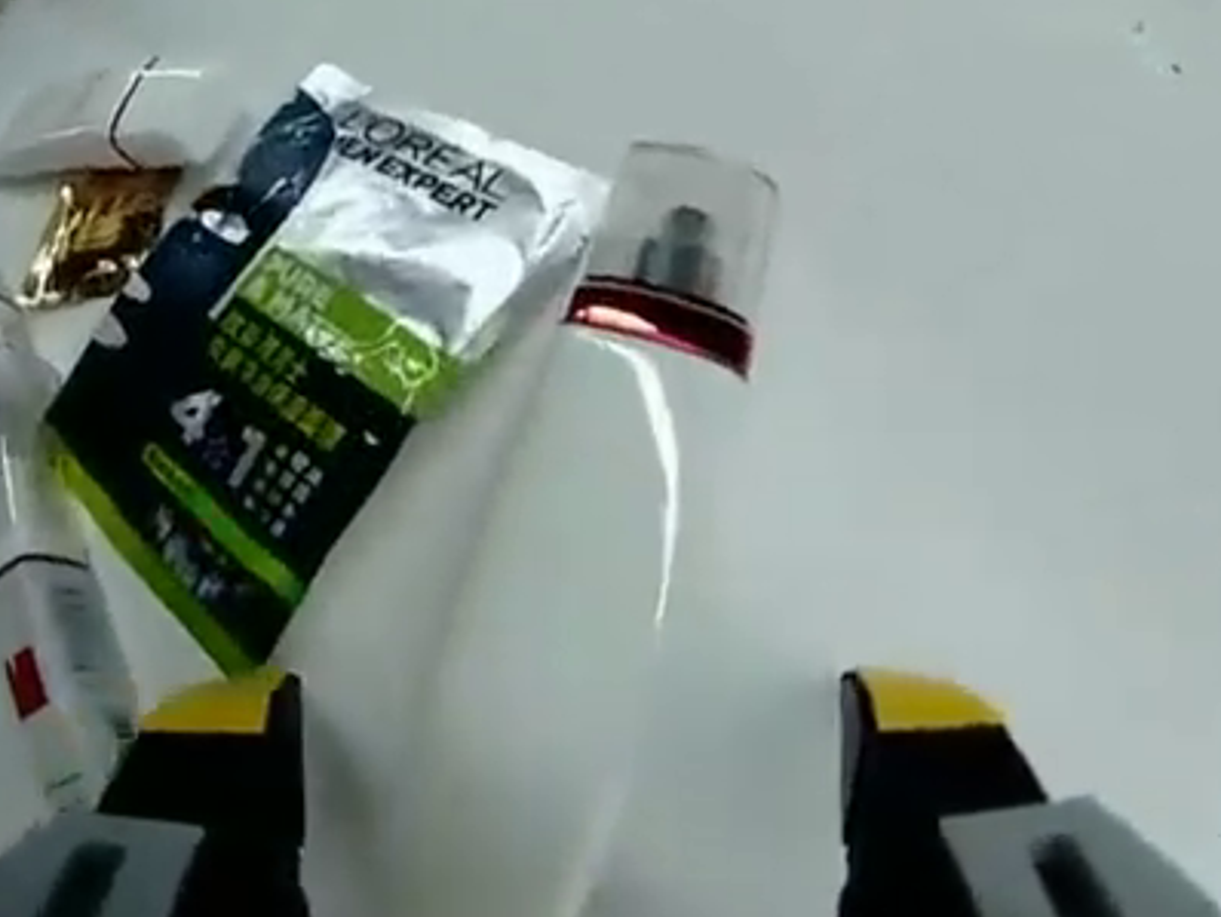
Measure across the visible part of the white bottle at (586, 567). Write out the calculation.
Physical size ≈ 3.2 cm
Opposite edges: (486, 538), (674, 593)
Apparent size = √((674 − 486)² + (593 − 538)²) = 196 px
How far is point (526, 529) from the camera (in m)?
0.102
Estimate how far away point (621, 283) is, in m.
0.114
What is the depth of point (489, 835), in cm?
8.4
